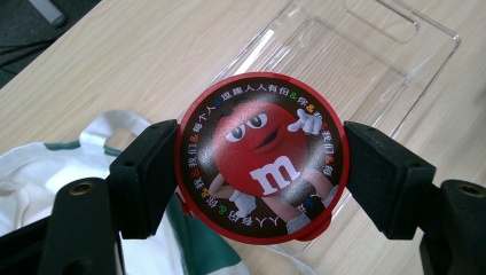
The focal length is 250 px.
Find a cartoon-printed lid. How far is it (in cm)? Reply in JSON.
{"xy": [261, 156], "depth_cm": 7.9}
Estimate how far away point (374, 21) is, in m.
0.331
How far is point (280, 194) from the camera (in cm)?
7.9
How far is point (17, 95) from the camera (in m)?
0.337
